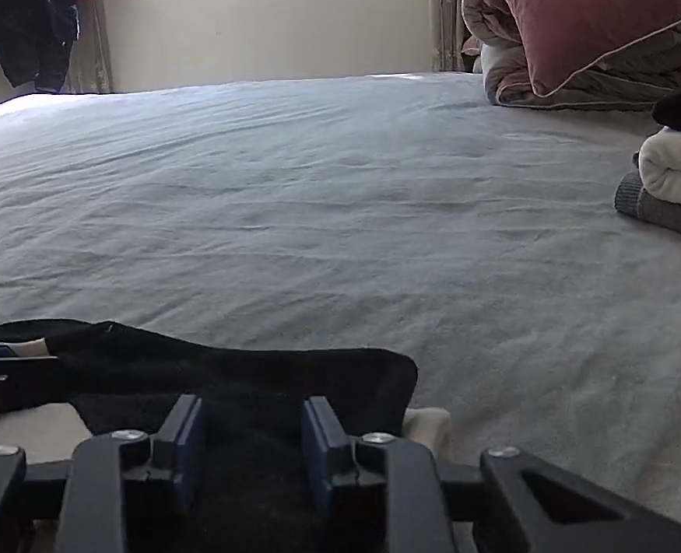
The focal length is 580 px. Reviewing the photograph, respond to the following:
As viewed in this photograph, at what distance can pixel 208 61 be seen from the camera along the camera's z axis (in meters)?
2.594

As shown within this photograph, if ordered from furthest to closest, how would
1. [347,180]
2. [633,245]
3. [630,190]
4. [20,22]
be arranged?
[20,22], [347,180], [630,190], [633,245]

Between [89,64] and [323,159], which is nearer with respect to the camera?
[323,159]

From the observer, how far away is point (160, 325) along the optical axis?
0.285 meters

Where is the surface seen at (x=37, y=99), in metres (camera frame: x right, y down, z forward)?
(-1.012, -0.612, 1.709)

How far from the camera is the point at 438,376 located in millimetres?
233

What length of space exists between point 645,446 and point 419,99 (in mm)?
980

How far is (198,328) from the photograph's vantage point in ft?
0.913

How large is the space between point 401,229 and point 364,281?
9.6 cm

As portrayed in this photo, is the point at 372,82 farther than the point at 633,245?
Yes

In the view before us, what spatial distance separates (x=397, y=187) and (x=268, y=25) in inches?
91.17

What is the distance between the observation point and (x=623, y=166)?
1.760ft

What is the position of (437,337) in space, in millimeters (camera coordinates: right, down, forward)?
(44, 28, 261)

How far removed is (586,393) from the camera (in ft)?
0.702

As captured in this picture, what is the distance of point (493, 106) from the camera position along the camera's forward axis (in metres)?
0.971

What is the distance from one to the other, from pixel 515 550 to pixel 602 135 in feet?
2.313

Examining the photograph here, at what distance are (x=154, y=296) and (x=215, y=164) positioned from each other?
0.346 m

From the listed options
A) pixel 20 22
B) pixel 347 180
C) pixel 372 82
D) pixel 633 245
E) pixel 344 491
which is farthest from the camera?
pixel 20 22

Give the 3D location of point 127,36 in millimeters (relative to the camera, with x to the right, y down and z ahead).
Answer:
(-1032, -1205, 2572)

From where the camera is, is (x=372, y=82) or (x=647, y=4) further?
(x=372, y=82)

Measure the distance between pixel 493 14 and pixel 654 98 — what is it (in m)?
0.328

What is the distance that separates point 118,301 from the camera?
1.029 ft

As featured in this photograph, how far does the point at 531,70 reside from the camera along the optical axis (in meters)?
0.831
